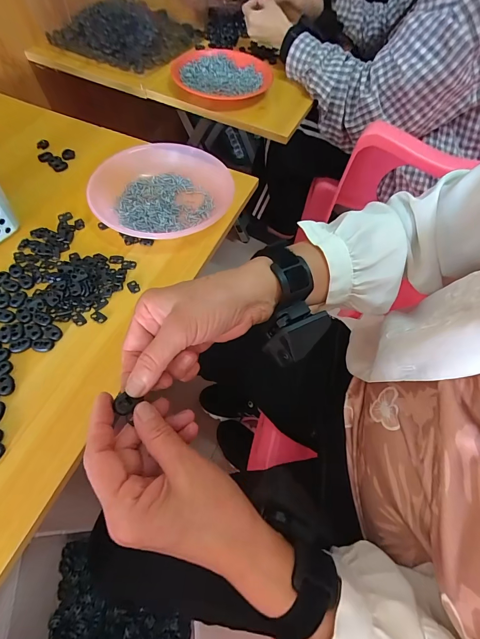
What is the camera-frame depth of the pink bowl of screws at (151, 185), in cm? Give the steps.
Edges: (86, 191), (234, 191)
Physical span across the line of sight ~ 21.1 cm
Span in pixels = 234 - 86 = 148 px
Focal length ~ 330 px
Distance from the camera = focal length * physical span / span in pixels = 330 * 21.1 / 148 = 47.0 cm
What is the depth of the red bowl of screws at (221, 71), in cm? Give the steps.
Edges: (170, 71), (272, 79)
Physical span across the line of sight ~ 20.8 cm
Span in pixels = sqrt((272 - 170)**2 + (79 - 71)**2) = 102 px
Distance from the camera = focal length * physical span / span in pixels = 330 * 20.8 / 102 = 67.3 cm
